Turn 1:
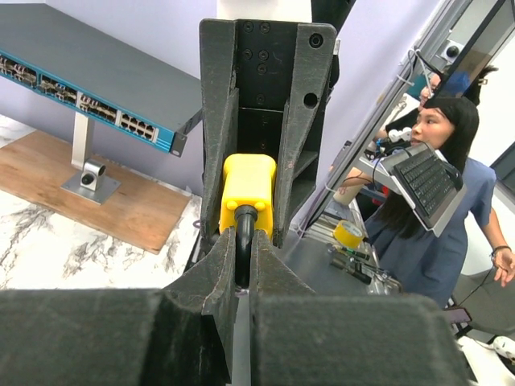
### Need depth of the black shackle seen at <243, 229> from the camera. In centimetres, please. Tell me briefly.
Depth: 13.6 centimetres.

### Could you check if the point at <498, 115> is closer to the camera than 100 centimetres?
No.

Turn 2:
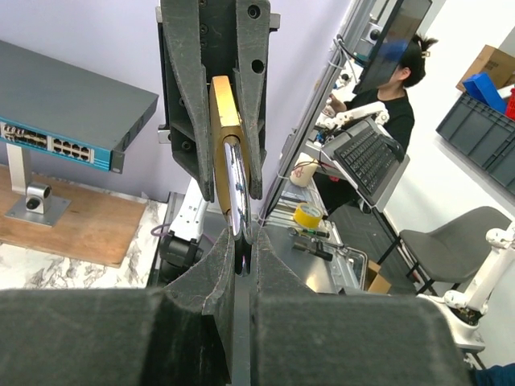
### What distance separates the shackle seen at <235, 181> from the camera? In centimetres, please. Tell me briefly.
Depth: 13.5 centimetres.

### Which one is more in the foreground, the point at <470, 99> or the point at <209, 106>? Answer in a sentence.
The nearer one is the point at <209, 106>.

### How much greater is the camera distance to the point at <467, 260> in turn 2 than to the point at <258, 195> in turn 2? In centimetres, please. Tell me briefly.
182.5 centimetres behind.

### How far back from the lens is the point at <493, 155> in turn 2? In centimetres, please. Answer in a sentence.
That's 204.2 centimetres.

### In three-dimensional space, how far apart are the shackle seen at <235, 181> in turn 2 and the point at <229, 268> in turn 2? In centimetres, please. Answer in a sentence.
I get 4.8 centimetres.

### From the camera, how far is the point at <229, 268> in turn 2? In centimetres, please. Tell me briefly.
Approximately 9.6 centimetres.

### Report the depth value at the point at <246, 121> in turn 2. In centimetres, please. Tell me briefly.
Somewhere near 17.3 centimetres.

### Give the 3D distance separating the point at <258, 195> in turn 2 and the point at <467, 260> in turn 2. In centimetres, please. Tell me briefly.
Somewhere around 229.1 centimetres.

